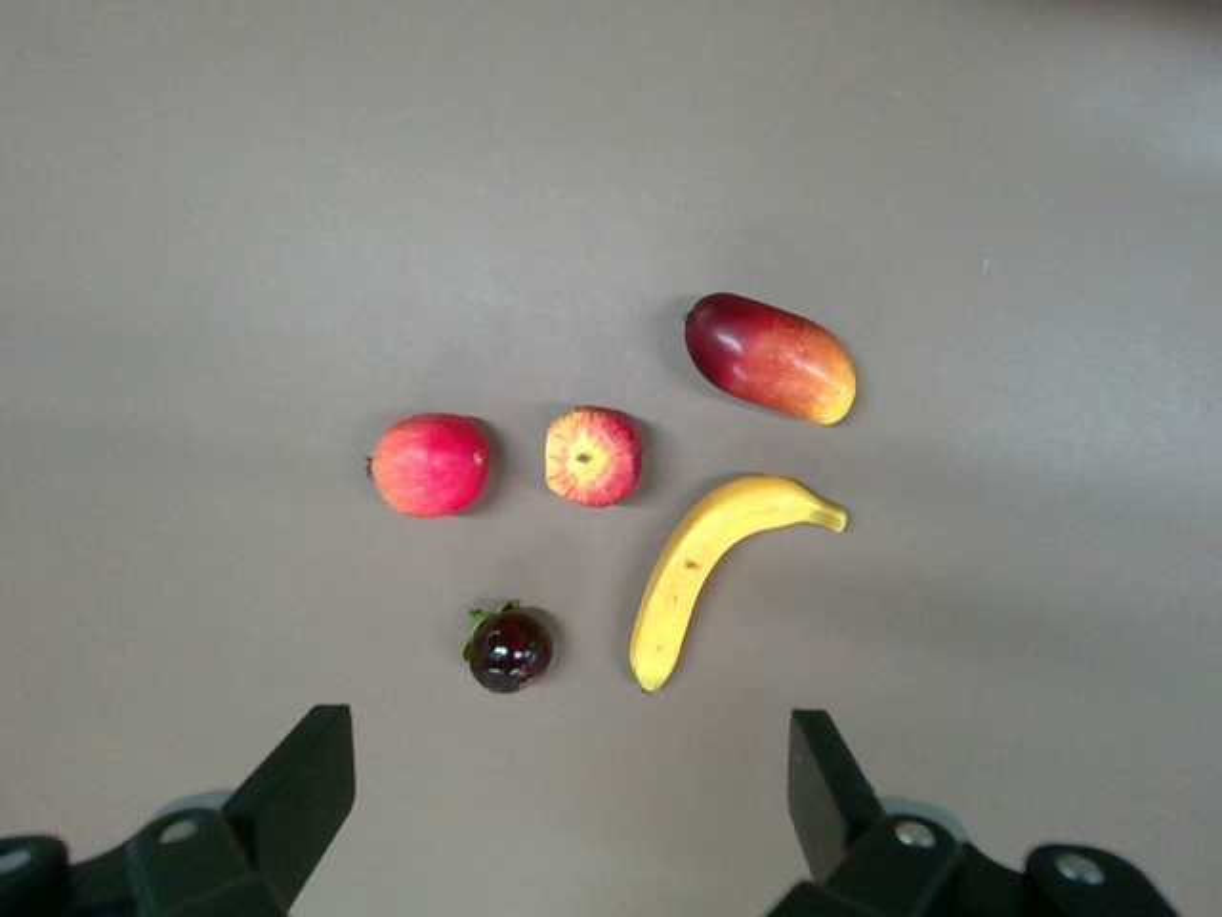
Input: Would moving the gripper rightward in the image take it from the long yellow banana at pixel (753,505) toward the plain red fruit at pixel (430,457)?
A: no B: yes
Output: A
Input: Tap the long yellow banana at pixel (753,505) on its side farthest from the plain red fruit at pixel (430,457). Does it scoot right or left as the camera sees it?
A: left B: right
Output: A
